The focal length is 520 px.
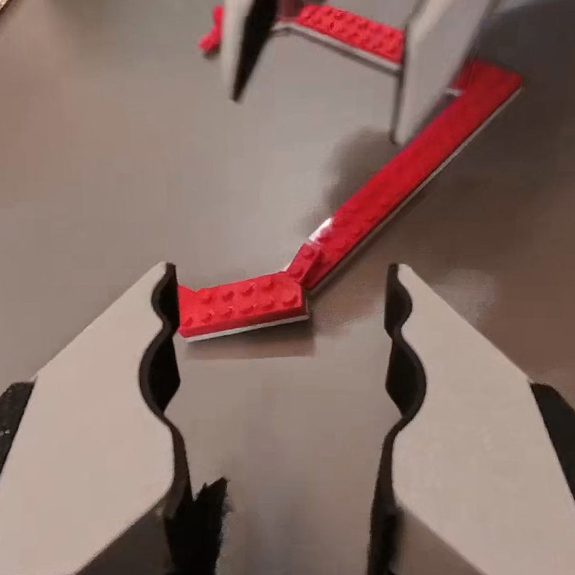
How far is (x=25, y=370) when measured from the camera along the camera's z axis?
20.7cm

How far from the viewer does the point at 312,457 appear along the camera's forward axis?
164 mm

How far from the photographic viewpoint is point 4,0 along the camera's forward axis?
0.375 meters

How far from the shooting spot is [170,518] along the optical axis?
0.225 ft

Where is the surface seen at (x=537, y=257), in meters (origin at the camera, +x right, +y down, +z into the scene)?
(0.087, -0.009, 0.184)

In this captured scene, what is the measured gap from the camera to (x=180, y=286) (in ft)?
0.660

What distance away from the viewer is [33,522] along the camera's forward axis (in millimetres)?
66

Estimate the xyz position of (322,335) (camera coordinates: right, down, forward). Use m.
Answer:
(0.012, 0.018, 0.186)

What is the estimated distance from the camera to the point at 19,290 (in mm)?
230

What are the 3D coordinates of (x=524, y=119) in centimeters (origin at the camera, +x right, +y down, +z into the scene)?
(9.6, -6.7, 21.8)

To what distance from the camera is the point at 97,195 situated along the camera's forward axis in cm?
25.2

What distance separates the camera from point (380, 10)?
10.99 inches
